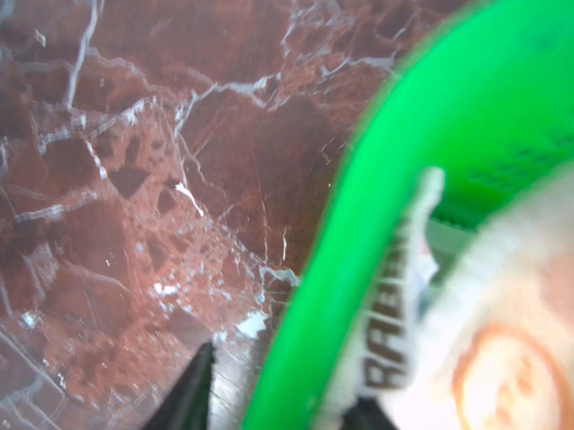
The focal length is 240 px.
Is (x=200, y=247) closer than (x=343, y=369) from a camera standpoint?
No

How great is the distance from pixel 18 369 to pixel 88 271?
0.09 m

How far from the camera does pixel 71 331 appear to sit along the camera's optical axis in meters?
0.17

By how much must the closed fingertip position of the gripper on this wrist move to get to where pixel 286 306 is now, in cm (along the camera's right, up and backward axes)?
(0.8, -0.6, -6.7)

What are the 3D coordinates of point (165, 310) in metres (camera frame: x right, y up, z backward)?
(-0.086, -0.063, -0.164)

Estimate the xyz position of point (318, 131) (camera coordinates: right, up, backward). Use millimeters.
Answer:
(19, 51, -162)

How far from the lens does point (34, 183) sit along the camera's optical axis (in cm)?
16.9

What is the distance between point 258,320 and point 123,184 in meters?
0.13

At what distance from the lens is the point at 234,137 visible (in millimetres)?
164

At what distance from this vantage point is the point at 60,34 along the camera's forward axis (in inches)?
6.69

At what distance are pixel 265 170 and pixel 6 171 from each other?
20.4 cm

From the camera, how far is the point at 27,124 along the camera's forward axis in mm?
170

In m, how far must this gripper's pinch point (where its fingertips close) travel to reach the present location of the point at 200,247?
0.09

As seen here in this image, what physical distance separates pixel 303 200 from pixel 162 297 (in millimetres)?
117

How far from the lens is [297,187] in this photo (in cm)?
16.2

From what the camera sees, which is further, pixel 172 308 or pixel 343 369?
pixel 172 308

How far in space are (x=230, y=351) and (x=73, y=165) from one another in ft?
0.56

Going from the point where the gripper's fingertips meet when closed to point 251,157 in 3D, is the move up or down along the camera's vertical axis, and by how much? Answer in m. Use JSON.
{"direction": "up", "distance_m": 0.088}

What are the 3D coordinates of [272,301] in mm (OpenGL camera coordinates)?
(-10, -54, -161)

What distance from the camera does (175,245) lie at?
164 millimetres

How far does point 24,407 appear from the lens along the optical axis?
167mm

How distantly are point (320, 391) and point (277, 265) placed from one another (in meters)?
0.09

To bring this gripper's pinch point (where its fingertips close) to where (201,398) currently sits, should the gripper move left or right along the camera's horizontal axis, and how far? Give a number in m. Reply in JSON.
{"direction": "left", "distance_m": 0.018}

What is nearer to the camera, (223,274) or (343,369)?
(343,369)

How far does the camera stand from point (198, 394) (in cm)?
7.3
